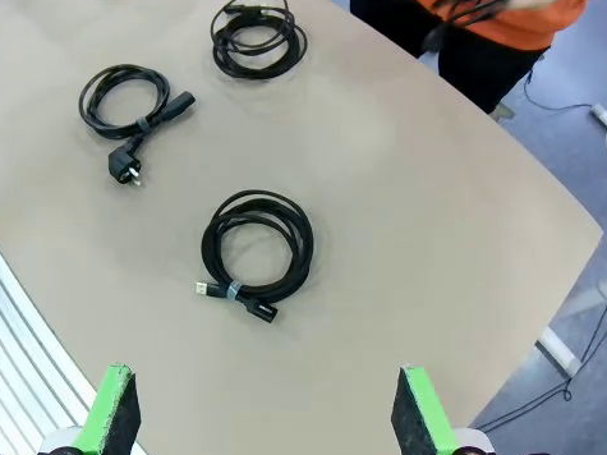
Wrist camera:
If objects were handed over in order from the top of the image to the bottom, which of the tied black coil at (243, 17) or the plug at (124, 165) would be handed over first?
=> The tied black coil.
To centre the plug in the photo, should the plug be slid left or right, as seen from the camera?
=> Right.
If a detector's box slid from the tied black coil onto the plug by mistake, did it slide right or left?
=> Left.
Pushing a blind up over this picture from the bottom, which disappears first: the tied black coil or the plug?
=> The plug.
